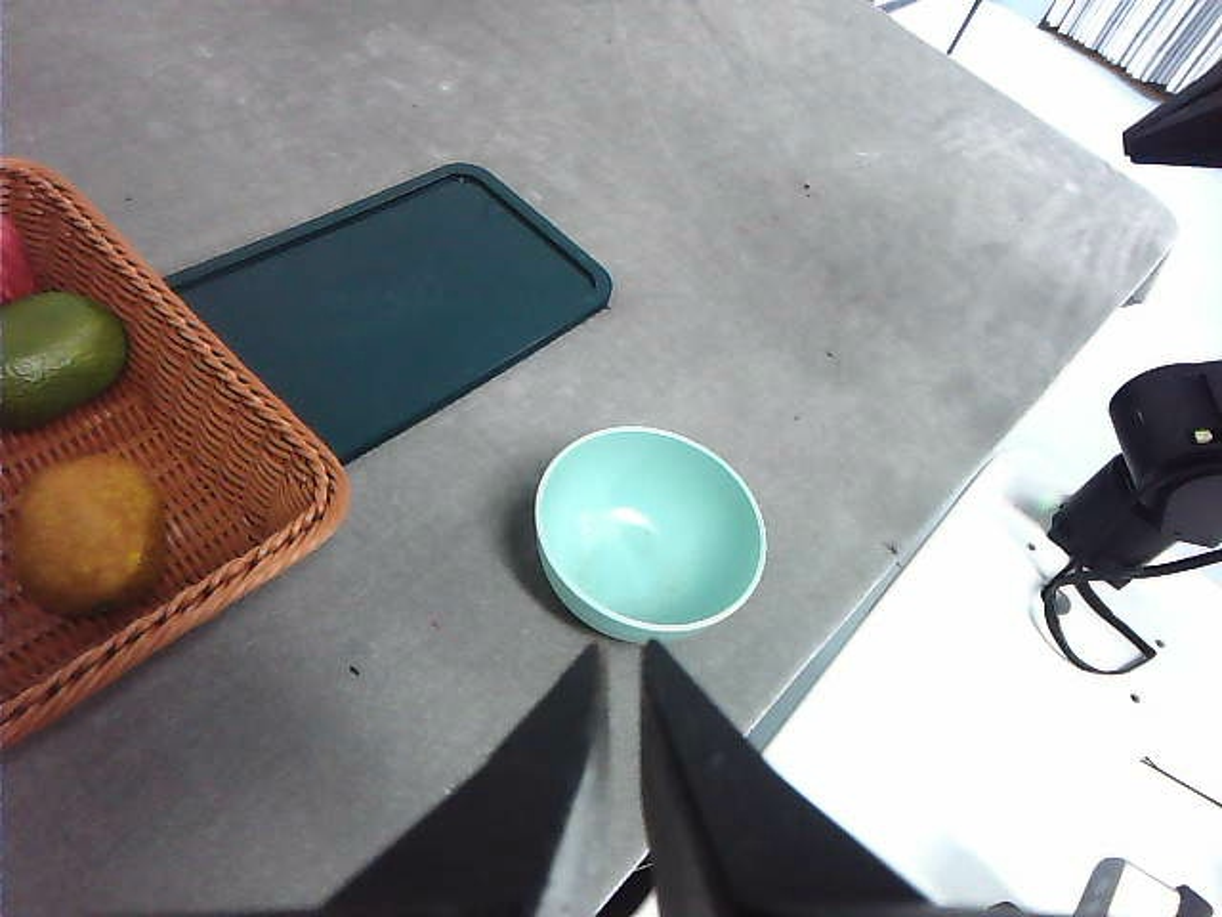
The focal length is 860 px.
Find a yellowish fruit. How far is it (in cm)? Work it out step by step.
Position in the image: (86, 532)
Edge pixels: (88, 455), (88, 612)
Apparent size = 612 - 455 = 157 px
Actual size: about 6.8 cm
Depth = focal length * actual size / apparent size = 860 * 6.8 / 157 = 37.2 cm
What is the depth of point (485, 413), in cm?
52.0
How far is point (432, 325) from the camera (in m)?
0.545
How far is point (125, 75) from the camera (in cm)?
61.6
